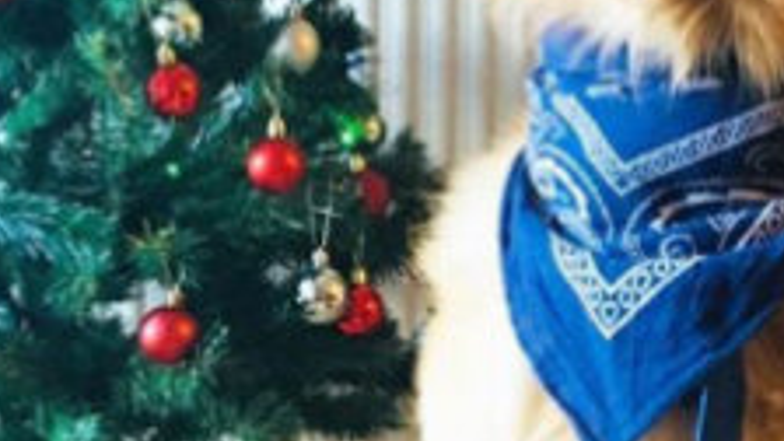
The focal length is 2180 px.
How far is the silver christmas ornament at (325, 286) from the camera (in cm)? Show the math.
Edges: (321, 247), (321, 326)
Real span: about 6.9 cm
Span in the image = 326 - 247 = 79 px
Depth = focal length * real span / span in the image = 2180 * 6.9 / 79 = 190.4 cm
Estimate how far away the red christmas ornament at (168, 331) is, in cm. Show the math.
Edges: (171, 298), (171, 366)
Real span: about 5.7 cm
Span in the image = 366 - 298 = 68 px
Depth = focal length * real span / span in the image = 2180 * 5.7 / 68 = 182.7 cm
